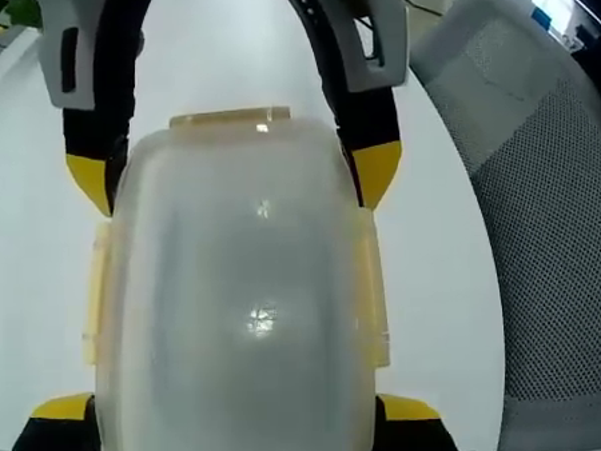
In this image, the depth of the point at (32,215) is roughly 18 cm.
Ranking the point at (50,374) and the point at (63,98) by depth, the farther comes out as the point at (50,374).
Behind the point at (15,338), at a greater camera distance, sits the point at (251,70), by 14 cm.
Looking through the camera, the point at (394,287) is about 17 cm away.
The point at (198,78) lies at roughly 25 cm from the camera.
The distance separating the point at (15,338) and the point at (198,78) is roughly 30 cm.
